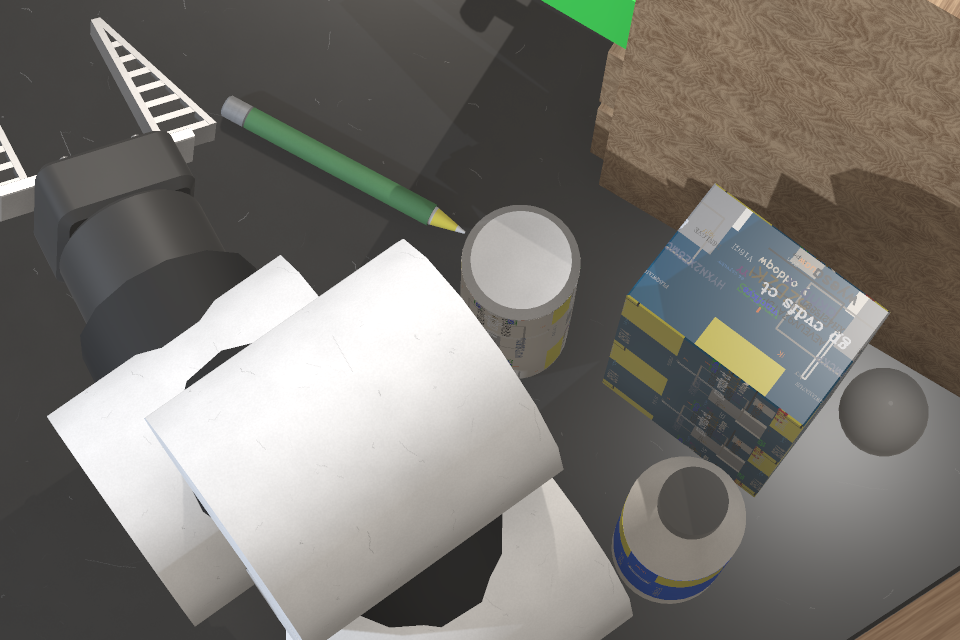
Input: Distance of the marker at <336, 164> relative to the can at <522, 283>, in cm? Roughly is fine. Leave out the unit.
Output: 18
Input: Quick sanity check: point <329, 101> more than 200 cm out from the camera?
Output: No
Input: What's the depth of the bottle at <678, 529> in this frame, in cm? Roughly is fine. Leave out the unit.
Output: 114
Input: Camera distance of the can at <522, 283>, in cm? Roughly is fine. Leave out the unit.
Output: 117
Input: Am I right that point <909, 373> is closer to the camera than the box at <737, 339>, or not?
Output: No
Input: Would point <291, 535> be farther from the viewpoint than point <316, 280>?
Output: No
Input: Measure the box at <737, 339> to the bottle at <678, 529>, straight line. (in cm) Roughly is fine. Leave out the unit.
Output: 9
